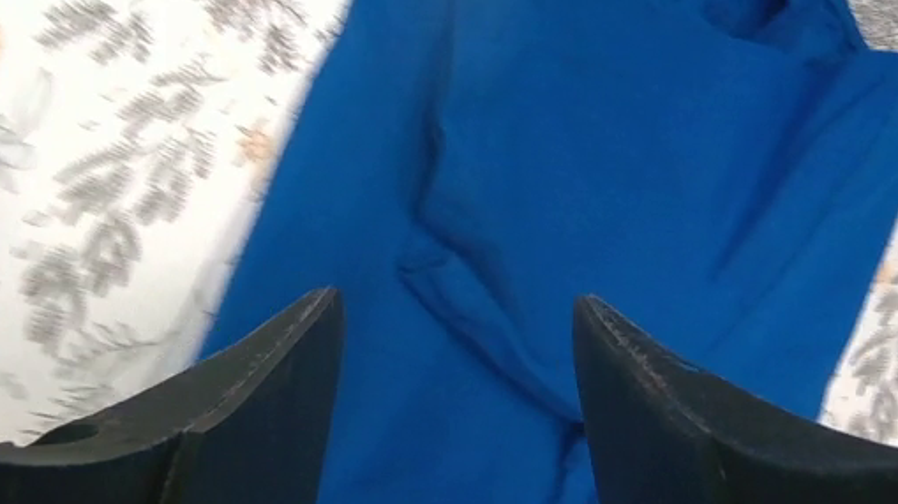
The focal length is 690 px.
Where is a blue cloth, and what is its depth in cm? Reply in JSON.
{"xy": [586, 87], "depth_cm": 26.4}
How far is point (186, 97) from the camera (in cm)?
23.6
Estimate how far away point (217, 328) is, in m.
0.226
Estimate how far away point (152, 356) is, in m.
0.224
